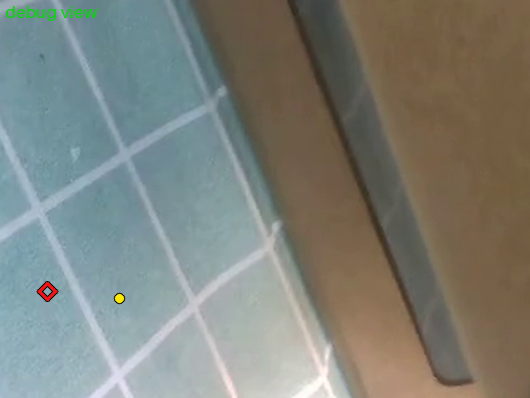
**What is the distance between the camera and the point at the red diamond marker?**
10.1 in

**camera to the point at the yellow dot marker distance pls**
10.9 in

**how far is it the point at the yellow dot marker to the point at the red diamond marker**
1.0 in

